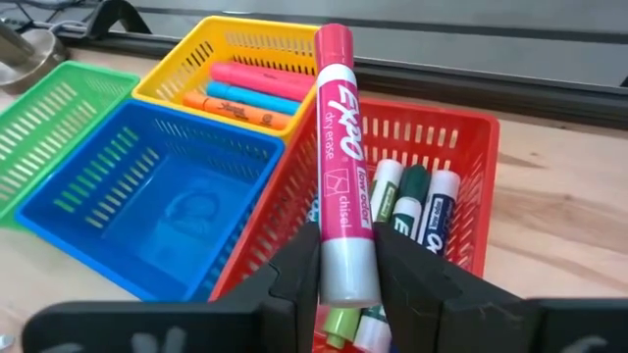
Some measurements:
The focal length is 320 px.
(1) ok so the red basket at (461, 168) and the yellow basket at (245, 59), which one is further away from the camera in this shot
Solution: yellow basket
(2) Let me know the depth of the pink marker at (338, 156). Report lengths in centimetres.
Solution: 10.8
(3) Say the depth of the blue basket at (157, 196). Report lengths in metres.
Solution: 0.263
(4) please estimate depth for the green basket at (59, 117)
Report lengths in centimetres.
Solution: 30.8
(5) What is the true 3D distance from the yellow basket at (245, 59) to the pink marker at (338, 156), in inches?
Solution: 9.7
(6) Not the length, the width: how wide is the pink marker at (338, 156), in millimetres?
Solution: 16
